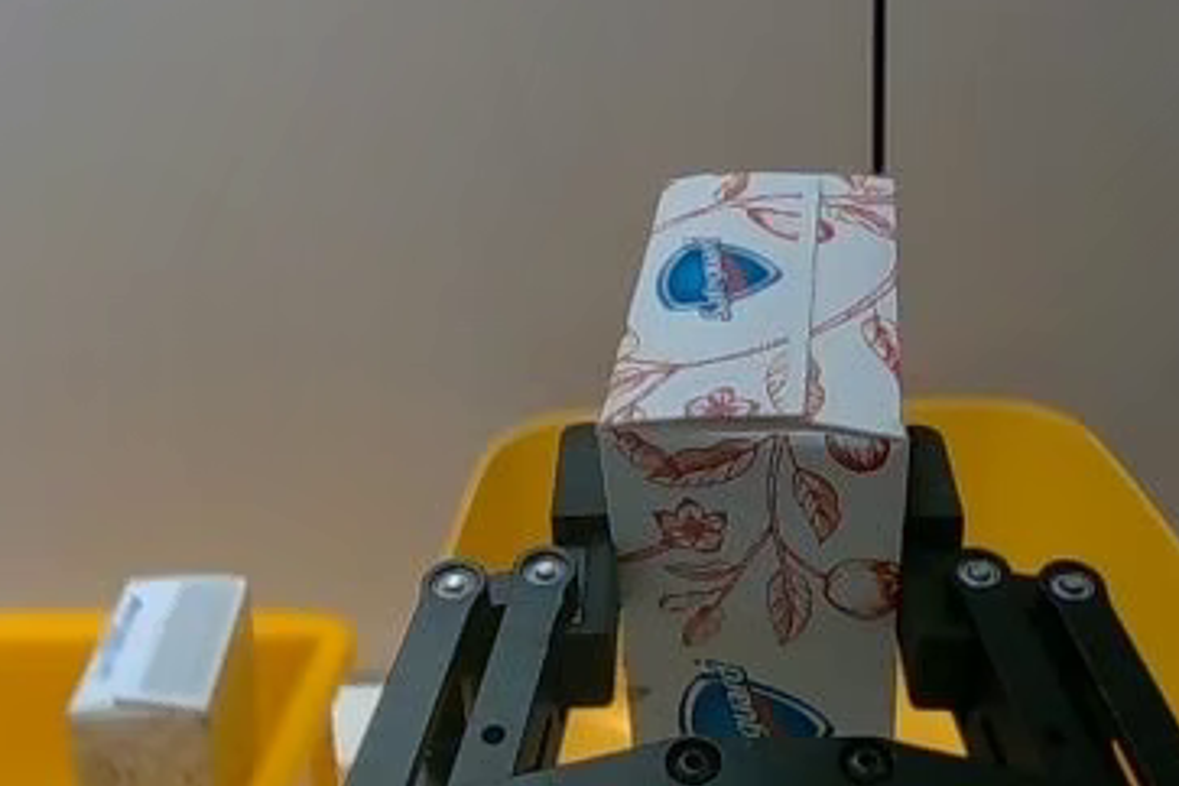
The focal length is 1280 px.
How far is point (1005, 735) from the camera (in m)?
0.14
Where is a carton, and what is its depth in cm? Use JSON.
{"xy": [751, 436], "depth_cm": 14.7}
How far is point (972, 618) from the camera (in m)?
0.15
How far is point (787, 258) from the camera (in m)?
0.17
